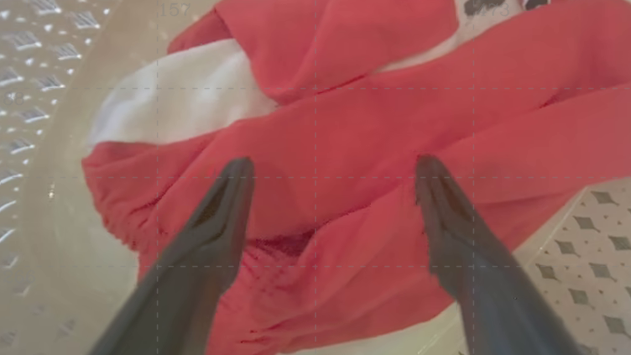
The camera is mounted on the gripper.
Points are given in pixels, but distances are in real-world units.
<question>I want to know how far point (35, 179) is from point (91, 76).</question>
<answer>4.5 cm.</answer>
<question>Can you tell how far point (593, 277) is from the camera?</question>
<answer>14.4 cm.</answer>
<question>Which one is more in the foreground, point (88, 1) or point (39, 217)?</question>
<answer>Point (88, 1).</answer>
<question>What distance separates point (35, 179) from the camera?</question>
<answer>16.2 cm.</answer>
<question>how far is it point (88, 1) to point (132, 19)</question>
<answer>1.7 cm.</answer>
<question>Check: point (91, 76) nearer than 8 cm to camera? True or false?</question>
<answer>False.</answer>
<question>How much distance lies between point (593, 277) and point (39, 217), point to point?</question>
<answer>20.8 cm.</answer>
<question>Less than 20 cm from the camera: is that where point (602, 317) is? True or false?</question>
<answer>True.</answer>
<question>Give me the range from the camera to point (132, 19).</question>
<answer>14.5 cm.</answer>
